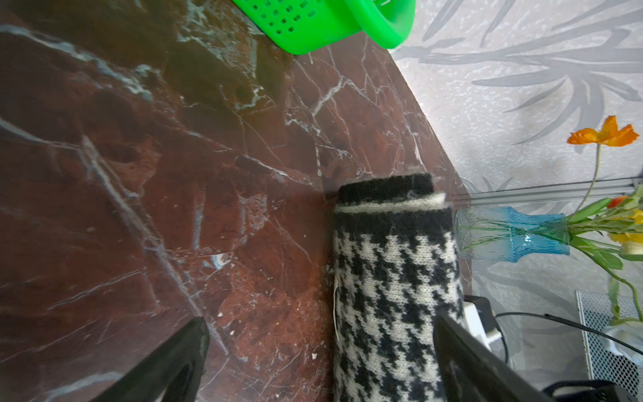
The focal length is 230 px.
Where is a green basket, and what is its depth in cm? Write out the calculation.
Position in the image: (302, 25)
Edge pixels: (259, 27), (411, 27)
Span in pixels = 411 - 259 = 152 px
Actual span: about 11.7 cm
Distance from the camera = focal length * actual span / span in pixels = 230 * 11.7 / 152 = 17.7 cm
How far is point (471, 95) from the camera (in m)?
0.46
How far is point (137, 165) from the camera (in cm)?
12.3
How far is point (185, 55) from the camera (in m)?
0.15
